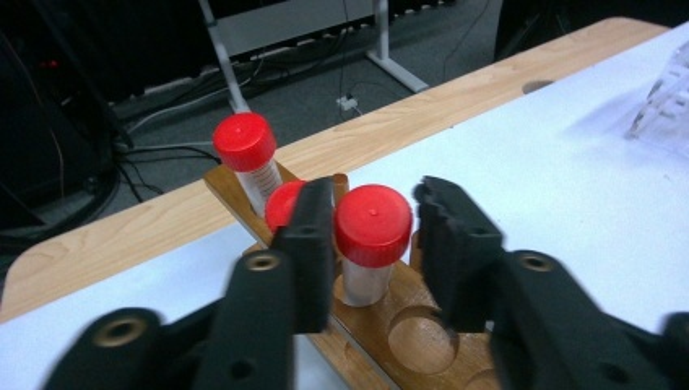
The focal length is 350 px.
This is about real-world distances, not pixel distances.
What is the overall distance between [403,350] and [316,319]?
0.04 metres

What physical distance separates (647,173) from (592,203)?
0.06 meters

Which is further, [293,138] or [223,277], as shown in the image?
[293,138]

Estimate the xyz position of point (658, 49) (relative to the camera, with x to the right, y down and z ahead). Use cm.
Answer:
(35.9, -16.7, 40.1)

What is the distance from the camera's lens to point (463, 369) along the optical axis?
108 mm

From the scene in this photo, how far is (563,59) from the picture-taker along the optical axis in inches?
17.63

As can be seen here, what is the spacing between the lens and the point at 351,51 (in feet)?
6.42

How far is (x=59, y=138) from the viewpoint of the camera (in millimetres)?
1092

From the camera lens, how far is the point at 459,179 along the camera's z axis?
287 millimetres

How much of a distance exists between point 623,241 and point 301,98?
5.069 ft

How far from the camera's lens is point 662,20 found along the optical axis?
38.87 inches

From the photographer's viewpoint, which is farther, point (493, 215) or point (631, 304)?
point (493, 215)

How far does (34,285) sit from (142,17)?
5.779 ft

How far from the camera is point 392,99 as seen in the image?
1.54 metres

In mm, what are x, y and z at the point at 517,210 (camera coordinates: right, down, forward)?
(127, 11, 258)

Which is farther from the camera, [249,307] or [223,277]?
[223,277]

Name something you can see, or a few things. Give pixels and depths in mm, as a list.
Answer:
- wooden rack [407, 333]: 104 mm
- red-capped tube [371, 244]: 79 mm

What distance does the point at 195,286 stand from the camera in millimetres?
248
